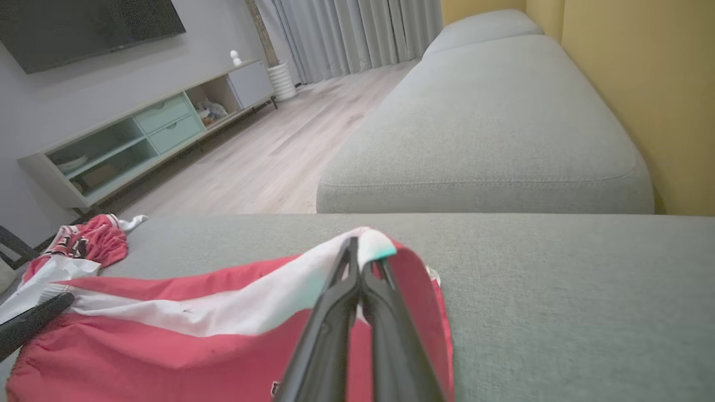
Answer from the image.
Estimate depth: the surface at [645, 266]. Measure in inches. Approximately 8.2 in.
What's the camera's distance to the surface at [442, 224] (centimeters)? Looks like 31.7 cm.
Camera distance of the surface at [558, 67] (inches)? About 26.9 in from the camera.
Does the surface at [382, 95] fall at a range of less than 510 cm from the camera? yes
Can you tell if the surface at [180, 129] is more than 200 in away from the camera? no
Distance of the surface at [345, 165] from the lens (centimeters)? Maybe 56.2 cm.
